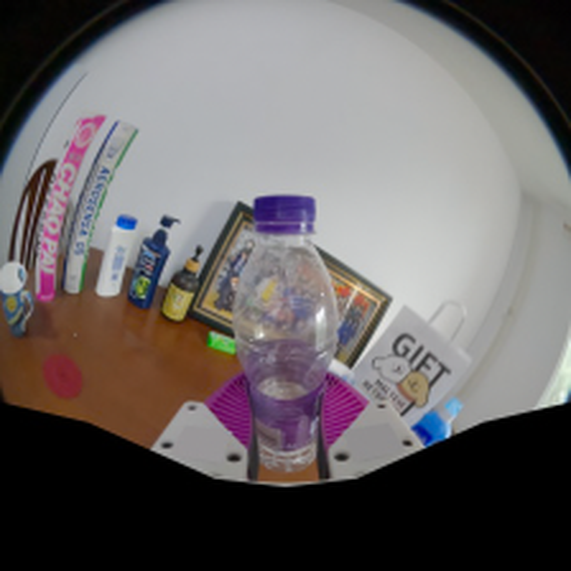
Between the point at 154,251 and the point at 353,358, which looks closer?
the point at 154,251

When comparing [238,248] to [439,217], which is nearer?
[238,248]

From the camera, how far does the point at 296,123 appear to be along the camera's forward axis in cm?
55.2

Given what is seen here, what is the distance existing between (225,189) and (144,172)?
0.908 ft

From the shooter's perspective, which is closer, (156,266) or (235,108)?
(156,266)

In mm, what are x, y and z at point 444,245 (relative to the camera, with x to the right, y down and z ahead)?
(716, -174, 811)

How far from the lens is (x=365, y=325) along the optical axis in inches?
29.52

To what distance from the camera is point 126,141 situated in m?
0.262

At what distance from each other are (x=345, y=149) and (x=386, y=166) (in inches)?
6.62

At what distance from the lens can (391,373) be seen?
598 mm

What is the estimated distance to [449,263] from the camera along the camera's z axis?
0.853 meters

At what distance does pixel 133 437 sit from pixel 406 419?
71.1 centimetres

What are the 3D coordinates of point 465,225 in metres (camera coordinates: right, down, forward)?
(0.890, -0.293, 0.806)

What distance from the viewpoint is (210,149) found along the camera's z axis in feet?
1.740

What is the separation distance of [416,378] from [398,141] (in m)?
0.823

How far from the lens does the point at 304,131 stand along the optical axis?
564 millimetres

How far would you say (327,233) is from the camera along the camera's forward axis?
69.0 cm

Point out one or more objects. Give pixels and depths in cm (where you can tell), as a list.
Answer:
- small dark bottle [182,281]: 48.7 cm
- dark blue bottle [151,266]: 44.5 cm
- blue cap [126,223]: 38.0 cm
- reddish-brown wooden tabletop [115,383]: 26.1 cm
- clear plastic water bottle [284,345]
- plain white wall [358,128]: 58.6 cm
